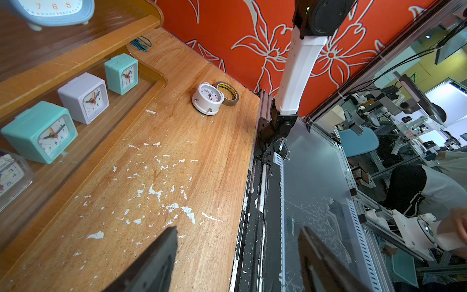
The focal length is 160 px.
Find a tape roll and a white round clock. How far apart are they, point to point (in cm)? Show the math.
Tape roll: at (229, 102), depth: about 57.2 cm
White round clock: at (208, 97), depth: about 48.4 cm
Offset in the image plane: about 5.9 cm
Depth offset = 57.2 - 48.4 = 8.8 cm
Distance = sqrt(offset in the image plane^2 + depth offset^2) = sqrt(5.9^2 + 8.8^2) = 10.6 cm
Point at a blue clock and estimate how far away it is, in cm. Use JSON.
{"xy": [41, 132], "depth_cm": 20.8}
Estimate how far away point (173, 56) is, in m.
0.567
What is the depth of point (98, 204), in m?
0.258
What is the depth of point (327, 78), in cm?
71.7
